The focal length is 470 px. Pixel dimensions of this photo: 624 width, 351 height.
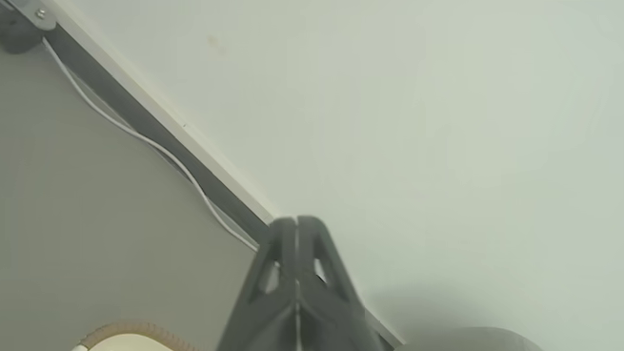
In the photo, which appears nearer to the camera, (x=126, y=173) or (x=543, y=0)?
(x=543, y=0)

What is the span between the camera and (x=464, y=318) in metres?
0.898

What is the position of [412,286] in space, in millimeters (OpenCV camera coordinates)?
(195, 211, 879)

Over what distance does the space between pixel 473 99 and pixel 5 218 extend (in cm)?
61.9

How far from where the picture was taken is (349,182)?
77.2 centimetres

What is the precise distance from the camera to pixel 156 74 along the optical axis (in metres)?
0.726

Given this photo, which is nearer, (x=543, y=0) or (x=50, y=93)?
(x=543, y=0)

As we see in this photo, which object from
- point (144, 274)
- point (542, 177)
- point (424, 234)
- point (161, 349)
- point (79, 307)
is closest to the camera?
point (161, 349)

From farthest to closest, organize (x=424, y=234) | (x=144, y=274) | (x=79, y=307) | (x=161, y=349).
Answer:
(x=424, y=234) → (x=144, y=274) → (x=79, y=307) → (x=161, y=349)

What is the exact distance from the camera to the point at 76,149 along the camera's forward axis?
2.166ft

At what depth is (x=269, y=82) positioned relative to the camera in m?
0.699

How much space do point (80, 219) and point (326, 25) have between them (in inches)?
16.49

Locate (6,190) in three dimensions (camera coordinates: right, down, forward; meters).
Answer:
(-0.368, 0.017, 0.549)

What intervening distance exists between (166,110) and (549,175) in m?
0.603

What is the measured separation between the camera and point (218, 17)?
65.9 cm

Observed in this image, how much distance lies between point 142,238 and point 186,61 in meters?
0.273

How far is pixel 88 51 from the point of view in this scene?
0.710m

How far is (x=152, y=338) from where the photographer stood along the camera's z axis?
41.9 centimetres

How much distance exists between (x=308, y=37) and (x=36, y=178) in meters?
0.405

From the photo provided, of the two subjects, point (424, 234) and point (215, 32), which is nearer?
point (215, 32)

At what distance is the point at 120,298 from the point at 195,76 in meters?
0.341

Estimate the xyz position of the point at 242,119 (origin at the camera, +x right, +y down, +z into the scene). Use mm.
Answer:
(-108, -89, 743)

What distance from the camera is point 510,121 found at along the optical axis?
66.3 cm
